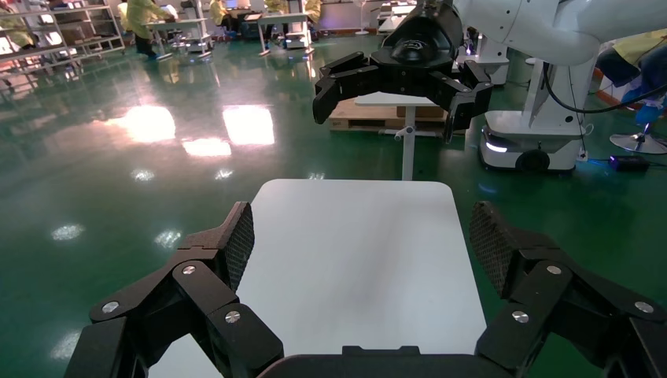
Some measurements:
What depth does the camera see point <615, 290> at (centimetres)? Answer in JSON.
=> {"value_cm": 9.7}
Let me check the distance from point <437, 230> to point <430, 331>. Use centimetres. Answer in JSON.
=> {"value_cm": 26.1}
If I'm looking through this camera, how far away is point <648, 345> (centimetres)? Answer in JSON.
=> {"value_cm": 7.9}
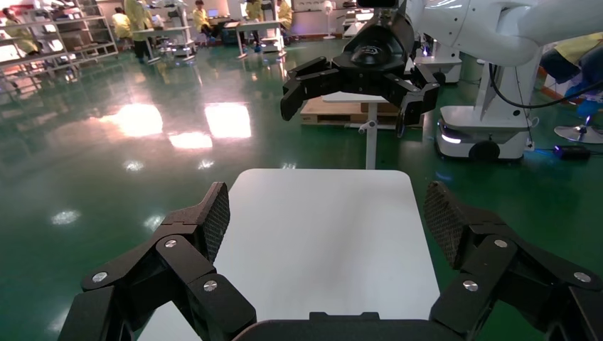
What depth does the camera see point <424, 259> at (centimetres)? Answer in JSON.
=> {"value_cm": 63.2}
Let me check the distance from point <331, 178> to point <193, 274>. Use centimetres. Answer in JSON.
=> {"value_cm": 79.4}
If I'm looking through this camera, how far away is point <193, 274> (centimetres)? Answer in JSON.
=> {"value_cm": 9.3}
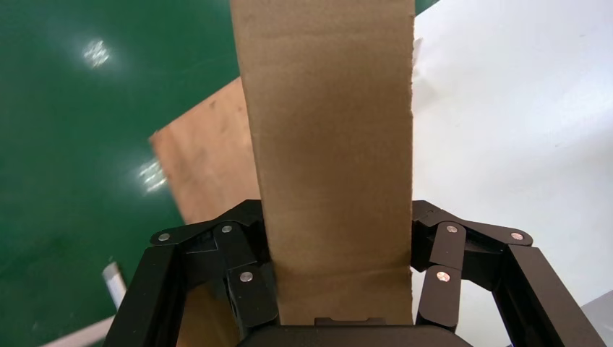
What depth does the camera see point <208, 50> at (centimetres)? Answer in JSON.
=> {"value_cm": 55.7}
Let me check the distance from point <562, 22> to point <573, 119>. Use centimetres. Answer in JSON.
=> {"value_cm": 14.9}
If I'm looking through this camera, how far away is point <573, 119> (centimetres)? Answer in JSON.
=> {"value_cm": 48.6}
